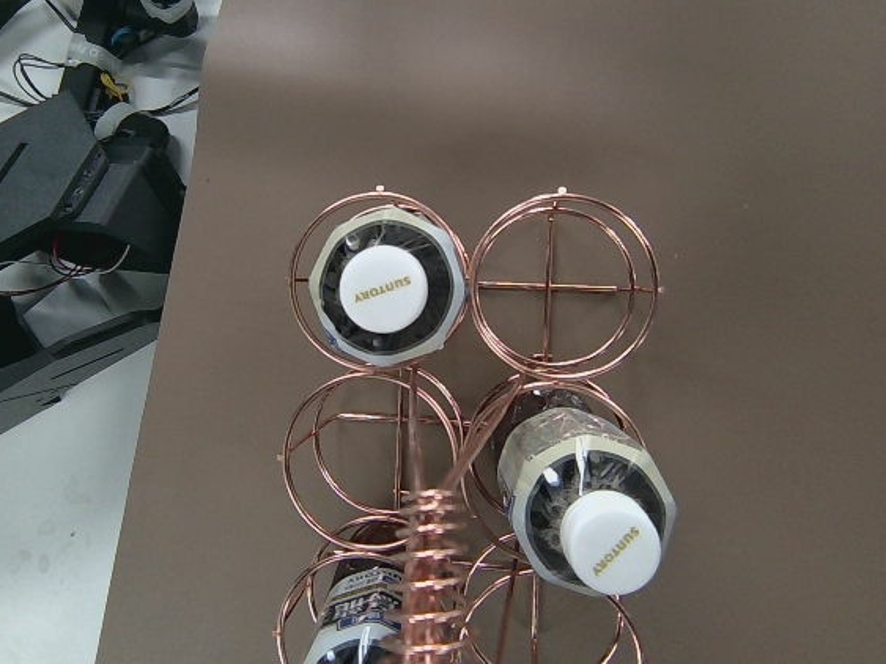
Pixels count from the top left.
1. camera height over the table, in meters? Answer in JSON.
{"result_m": 0.460}
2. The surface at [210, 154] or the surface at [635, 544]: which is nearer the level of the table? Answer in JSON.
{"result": "surface at [210, 154]"}
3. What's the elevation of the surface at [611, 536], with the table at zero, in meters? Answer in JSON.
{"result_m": 0.215}
